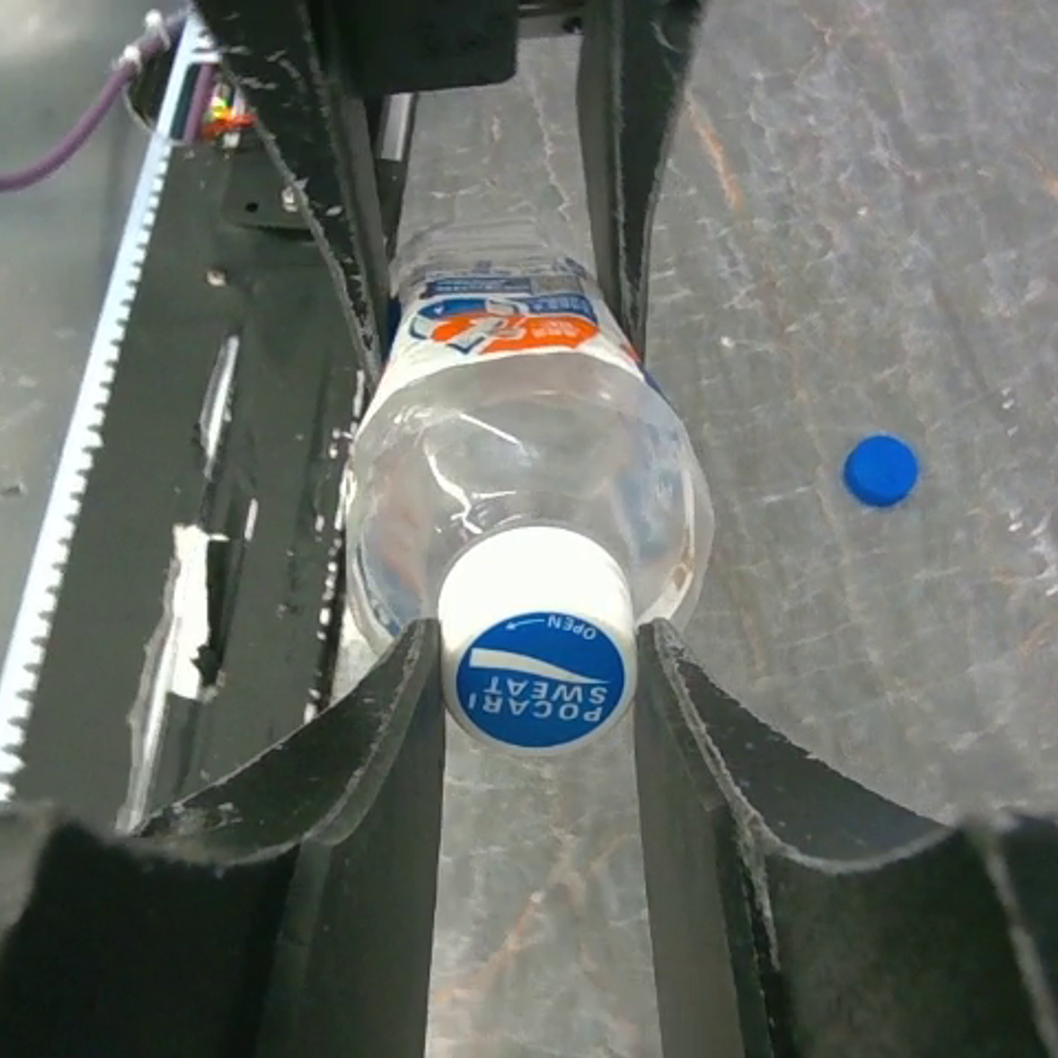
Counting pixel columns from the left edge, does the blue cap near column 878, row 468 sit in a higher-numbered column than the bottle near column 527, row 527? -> Yes
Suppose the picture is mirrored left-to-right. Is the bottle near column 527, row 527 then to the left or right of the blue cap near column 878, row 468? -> Right
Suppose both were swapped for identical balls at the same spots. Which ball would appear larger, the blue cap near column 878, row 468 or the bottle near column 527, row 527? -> The bottle
